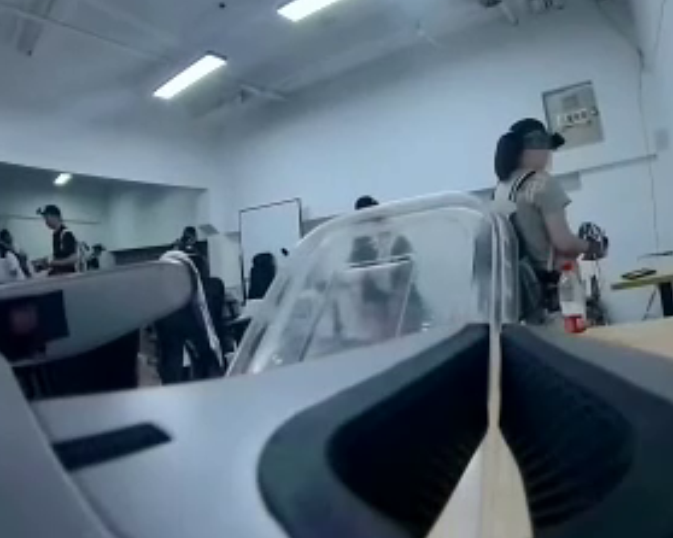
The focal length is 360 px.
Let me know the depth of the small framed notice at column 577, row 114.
Around 7.5 ft
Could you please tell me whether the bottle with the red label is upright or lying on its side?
The bottle is standing upright.
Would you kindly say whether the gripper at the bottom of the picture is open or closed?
It looks closed.
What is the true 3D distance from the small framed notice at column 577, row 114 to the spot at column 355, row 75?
Around 8.0 ft
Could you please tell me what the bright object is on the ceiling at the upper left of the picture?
A rectangular ceiling light.
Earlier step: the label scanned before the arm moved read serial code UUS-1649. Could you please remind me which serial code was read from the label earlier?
The serial code read earlier was UUS-1649.
